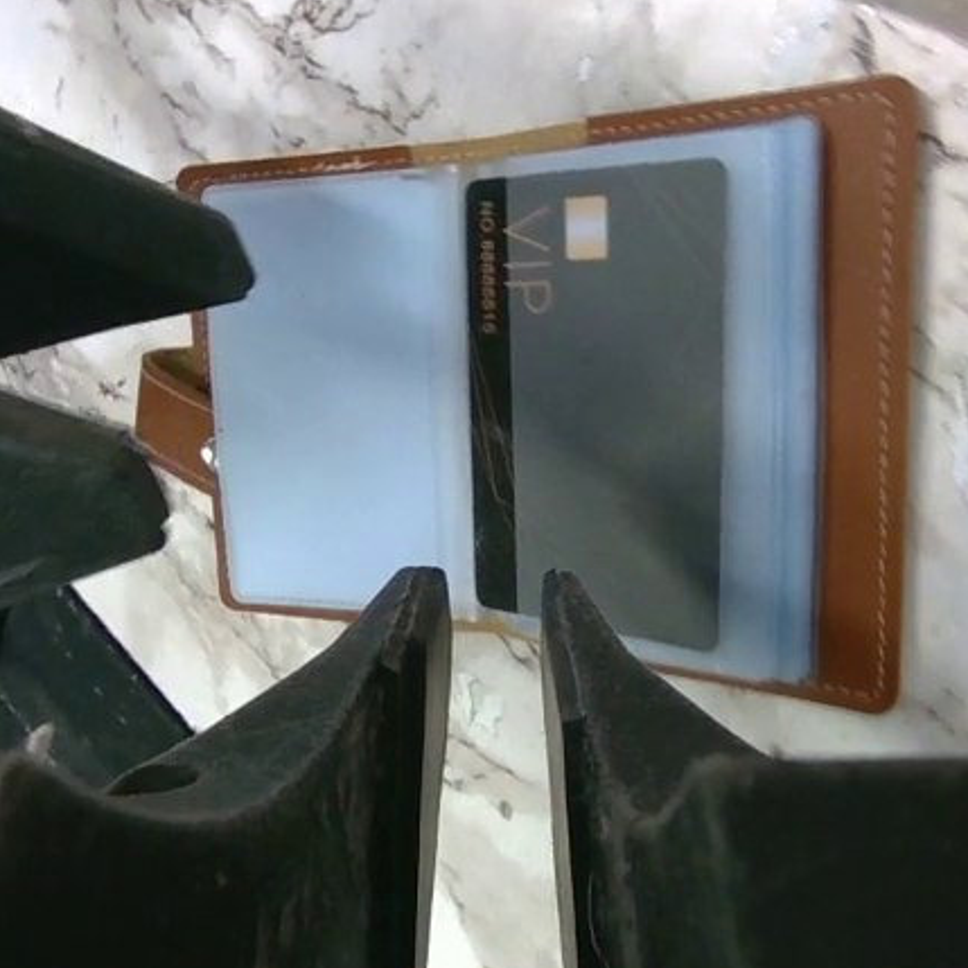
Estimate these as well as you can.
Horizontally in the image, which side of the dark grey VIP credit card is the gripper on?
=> Left.
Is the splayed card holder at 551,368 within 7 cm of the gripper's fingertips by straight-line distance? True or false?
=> True.
